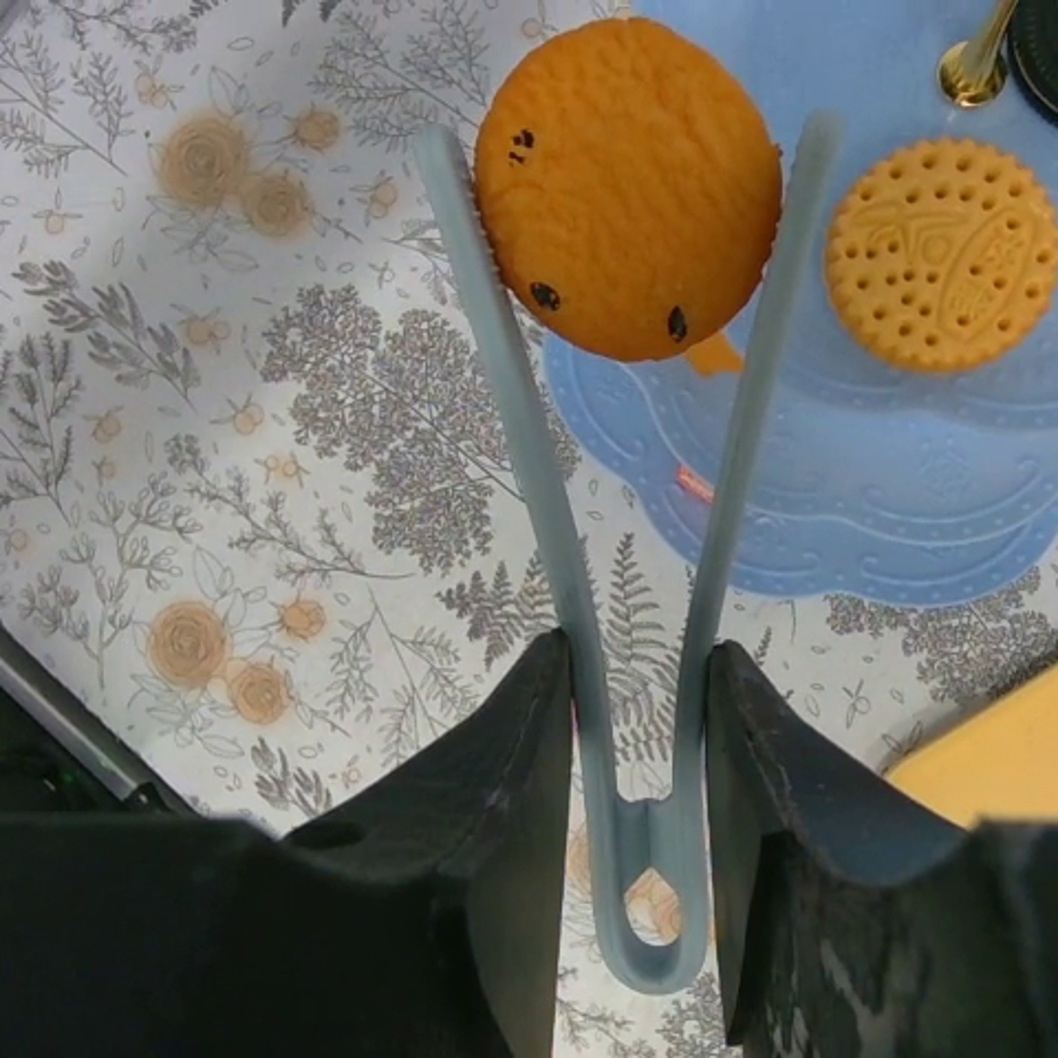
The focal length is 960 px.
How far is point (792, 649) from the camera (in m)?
0.41
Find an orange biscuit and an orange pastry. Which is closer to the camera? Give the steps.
Orange biscuit: pixel (944, 221), depth: about 19.4 cm
Orange pastry: pixel (627, 159), depth: about 12.0 cm
Depths: 12.0 < 19.4
Answer: orange pastry
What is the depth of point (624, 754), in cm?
41.2
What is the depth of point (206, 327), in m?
0.43
